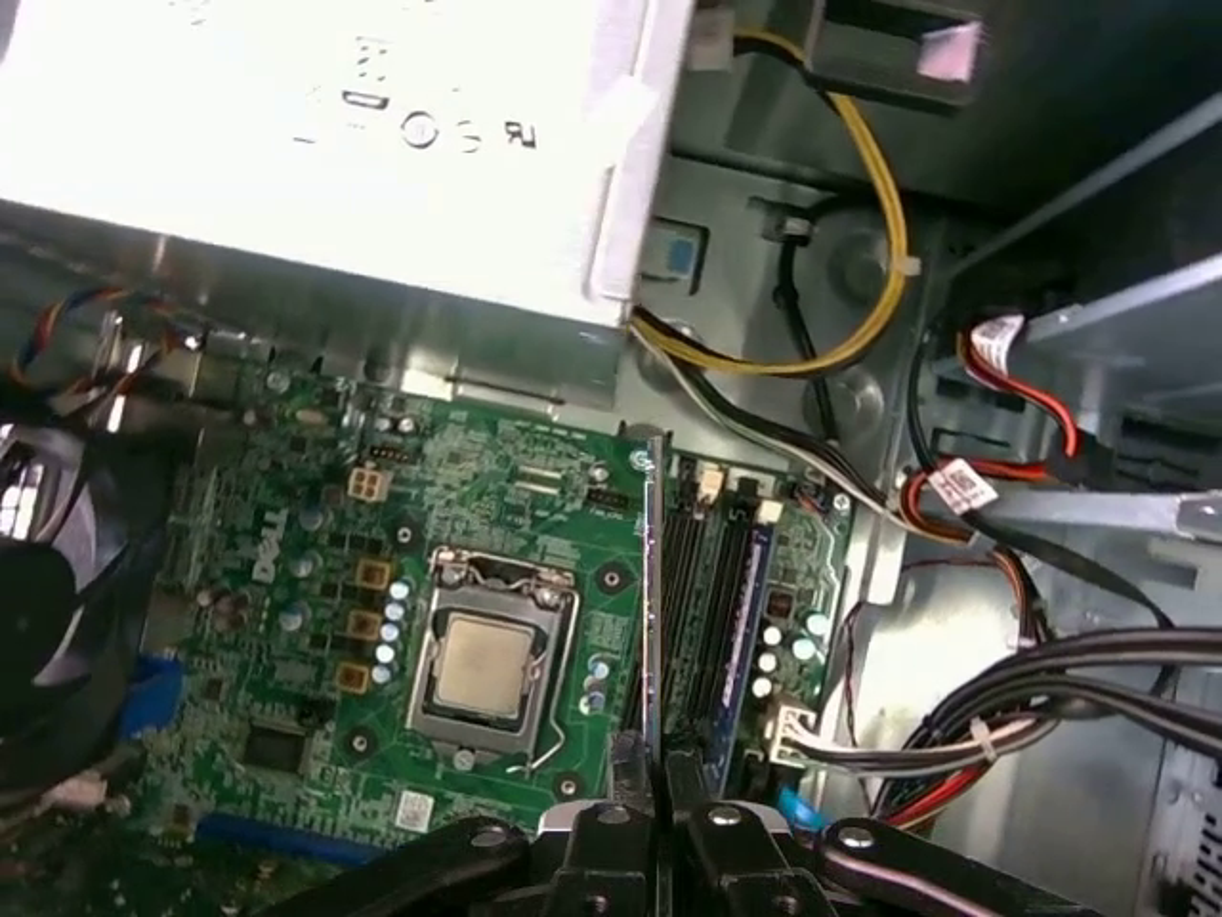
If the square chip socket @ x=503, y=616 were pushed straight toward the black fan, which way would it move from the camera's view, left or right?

left

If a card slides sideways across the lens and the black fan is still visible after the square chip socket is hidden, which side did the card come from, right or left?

right

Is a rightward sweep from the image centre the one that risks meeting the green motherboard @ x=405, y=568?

no

